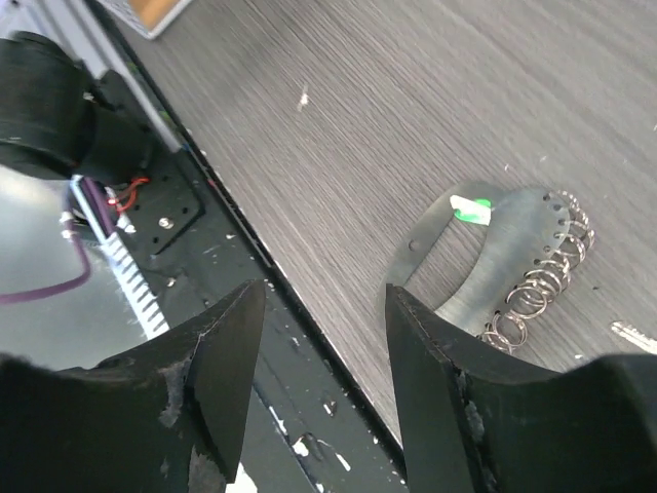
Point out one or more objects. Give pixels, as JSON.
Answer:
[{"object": "keyring", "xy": [491, 263]}]

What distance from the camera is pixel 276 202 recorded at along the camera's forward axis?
327 millimetres

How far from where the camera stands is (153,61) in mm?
394

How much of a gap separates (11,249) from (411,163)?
1.447 feet

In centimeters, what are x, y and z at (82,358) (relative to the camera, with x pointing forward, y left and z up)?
(38.3, 23.8, -10.9)

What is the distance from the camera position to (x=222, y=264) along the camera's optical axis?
0.338m

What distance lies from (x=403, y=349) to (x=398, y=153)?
0.682ft

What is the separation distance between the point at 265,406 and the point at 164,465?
257mm

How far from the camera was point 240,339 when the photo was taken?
0.113 m

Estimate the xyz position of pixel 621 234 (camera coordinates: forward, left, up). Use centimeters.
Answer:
(23.9, -17.5, 0.7)

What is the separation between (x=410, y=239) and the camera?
285 millimetres

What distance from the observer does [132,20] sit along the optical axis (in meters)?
0.392

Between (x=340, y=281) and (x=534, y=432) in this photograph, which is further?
(x=340, y=281)

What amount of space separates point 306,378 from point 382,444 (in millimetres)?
70

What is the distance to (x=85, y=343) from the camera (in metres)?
0.384

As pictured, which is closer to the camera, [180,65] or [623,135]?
[623,135]

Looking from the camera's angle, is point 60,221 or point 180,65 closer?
point 180,65

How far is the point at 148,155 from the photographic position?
1.185 feet
